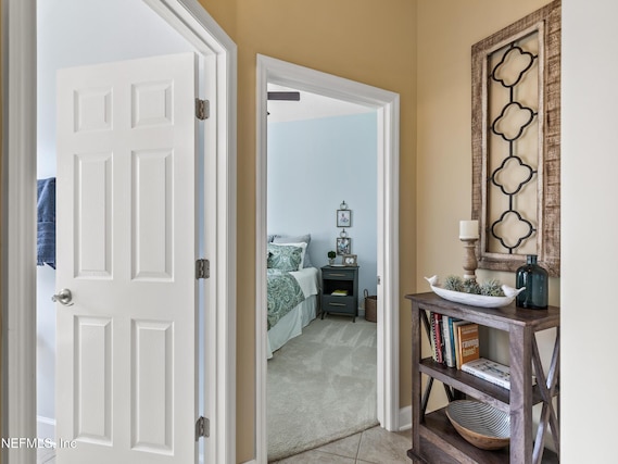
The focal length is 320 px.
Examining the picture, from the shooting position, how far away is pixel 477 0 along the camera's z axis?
1799 mm

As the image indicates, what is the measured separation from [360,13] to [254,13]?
0.72 m

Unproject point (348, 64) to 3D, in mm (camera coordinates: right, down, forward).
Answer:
(231, -994, 1909)

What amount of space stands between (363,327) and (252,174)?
3.21 metres

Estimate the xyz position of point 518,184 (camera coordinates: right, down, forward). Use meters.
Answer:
(1.04, -0.24, 1.61)

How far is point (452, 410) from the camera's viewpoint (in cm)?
165

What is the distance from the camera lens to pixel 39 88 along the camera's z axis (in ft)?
6.28

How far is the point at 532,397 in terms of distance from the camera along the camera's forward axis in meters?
1.25

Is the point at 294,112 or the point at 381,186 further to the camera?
the point at 294,112

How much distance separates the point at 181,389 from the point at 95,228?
0.88m

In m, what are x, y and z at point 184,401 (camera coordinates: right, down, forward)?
(-0.59, 0.80, 1.50)

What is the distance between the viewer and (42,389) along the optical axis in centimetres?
192

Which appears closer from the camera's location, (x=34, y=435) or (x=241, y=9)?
(x=34, y=435)

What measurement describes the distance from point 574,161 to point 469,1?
1789 mm

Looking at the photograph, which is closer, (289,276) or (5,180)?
(5,180)

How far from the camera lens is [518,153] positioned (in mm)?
1610

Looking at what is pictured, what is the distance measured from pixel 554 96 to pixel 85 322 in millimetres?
2429

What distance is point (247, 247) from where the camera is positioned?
163cm

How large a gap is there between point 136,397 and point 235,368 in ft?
1.64

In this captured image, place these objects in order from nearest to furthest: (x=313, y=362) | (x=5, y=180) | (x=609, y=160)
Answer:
(x=609, y=160), (x=5, y=180), (x=313, y=362)

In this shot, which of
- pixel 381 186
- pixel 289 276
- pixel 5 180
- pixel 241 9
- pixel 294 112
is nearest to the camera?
pixel 5 180

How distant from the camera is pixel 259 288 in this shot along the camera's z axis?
1.66 meters

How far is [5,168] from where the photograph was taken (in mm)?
627
